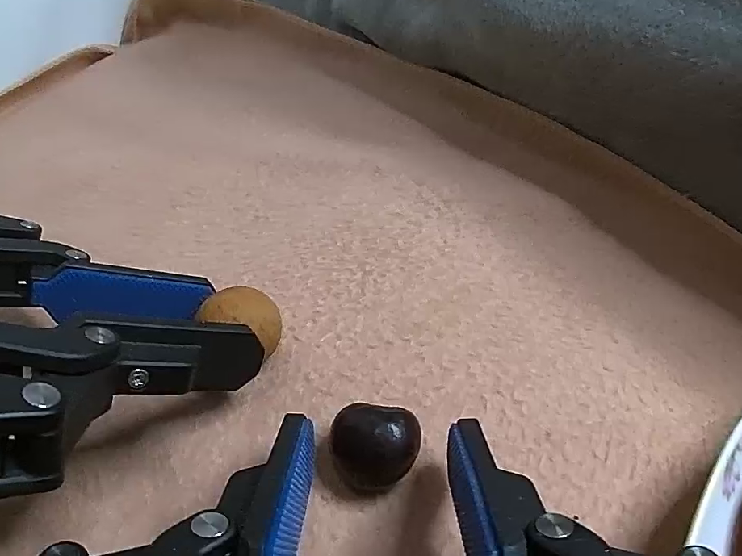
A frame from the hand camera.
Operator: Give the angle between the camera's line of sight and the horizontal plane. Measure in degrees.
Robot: 52°
